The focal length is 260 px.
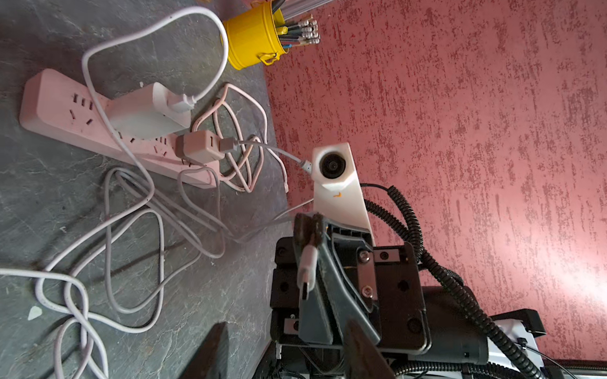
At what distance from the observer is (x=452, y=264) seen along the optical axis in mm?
753

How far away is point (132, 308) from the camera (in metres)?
0.258

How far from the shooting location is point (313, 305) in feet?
0.459

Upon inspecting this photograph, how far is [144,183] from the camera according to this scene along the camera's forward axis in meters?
0.293

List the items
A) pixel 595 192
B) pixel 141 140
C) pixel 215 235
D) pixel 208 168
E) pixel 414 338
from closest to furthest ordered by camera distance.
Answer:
pixel 414 338, pixel 141 140, pixel 208 168, pixel 215 235, pixel 595 192

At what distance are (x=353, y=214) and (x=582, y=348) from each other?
885 millimetres

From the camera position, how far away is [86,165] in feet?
0.765

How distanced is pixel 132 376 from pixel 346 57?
0.780 metres

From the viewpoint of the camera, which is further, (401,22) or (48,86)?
(401,22)

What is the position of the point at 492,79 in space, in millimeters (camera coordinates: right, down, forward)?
(462, -254, 677)

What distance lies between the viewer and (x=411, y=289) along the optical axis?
174mm

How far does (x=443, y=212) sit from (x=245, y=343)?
1.928 ft

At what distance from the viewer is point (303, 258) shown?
0.390 ft

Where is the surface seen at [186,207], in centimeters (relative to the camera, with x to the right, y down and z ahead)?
(-16.2, 2.3, 35.5)

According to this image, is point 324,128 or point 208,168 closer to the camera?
point 208,168

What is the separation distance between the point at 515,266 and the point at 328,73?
690 millimetres

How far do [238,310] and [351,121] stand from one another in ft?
1.830

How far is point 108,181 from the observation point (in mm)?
249

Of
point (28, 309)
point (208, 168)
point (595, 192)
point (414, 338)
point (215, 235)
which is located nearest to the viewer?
point (414, 338)

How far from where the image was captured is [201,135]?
0.303m

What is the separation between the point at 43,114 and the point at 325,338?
9.63 inches

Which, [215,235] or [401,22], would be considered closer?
[215,235]

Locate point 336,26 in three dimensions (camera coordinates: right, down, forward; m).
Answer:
(0.091, -0.436, 0.751)
